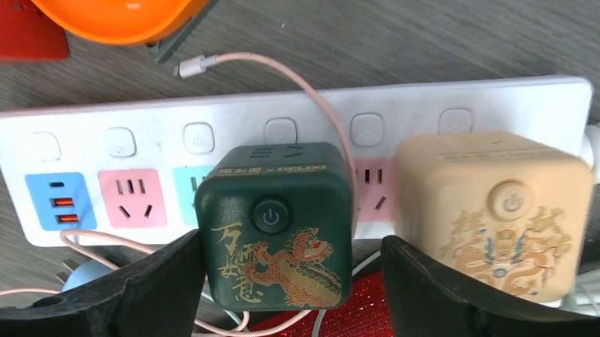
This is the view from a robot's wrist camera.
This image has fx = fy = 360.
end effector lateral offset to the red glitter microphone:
Right by 1.4 inches.
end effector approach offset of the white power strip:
2.2 inches.
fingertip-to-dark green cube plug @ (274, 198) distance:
1.2 inches.
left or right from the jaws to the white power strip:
Left.
